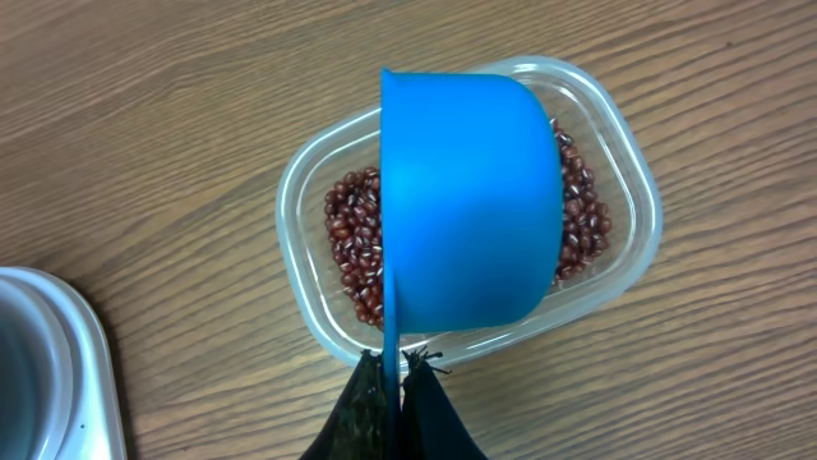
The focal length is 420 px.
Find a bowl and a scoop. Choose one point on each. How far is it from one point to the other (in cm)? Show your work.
Bowl: at (341, 151), depth ≈ 19.7 cm
Scoop: at (469, 155), depth ≈ 10.1 cm
Offset across the image ≈ 4.9 cm
Depth offset = 19.7 − 10.1 = 9.6 cm
Total distance = √(offset across the image² + depth offset²) = √(4.9² + 9.6²) = 10.8 cm
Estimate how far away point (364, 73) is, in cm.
27.6
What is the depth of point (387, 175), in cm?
9.8
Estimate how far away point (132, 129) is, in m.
0.288
